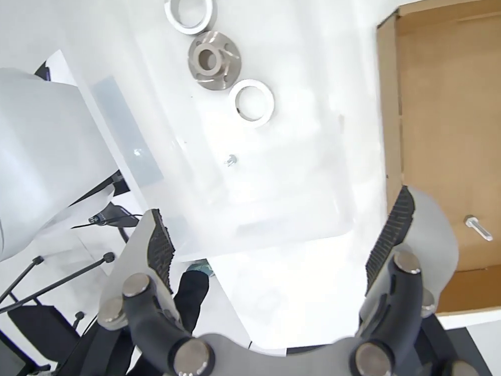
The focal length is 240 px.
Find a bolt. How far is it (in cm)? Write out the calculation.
Position in the image: (479, 230)
Opposite edges: (465, 217), (492, 237)
Span in pixels = sqrt((492 - 465)^2 + (237 - 217)^2) = 34 px
Physical span: about 3.7 cm
Distance from the camera = focal length * physical span / span in pixels = 240 * 3.7 / 34 = 26.1 cm
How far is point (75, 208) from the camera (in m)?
0.345
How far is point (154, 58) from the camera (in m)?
0.262
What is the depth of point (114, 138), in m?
0.210
